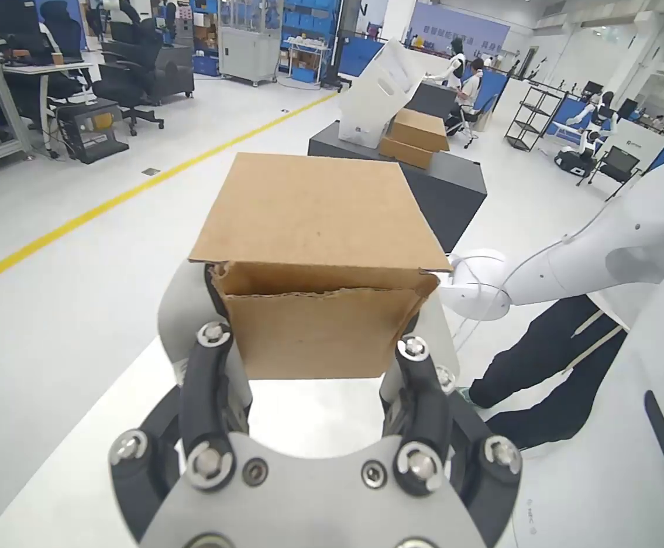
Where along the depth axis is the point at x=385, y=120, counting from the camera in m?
1.12 metres
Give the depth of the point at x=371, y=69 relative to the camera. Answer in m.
1.02 metres
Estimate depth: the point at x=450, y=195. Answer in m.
1.12 metres
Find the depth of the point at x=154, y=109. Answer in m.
3.43 metres
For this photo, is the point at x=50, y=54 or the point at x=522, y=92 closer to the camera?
The point at x=50, y=54
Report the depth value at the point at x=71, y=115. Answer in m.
2.04 metres
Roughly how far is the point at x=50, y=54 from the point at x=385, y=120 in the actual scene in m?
2.79 metres
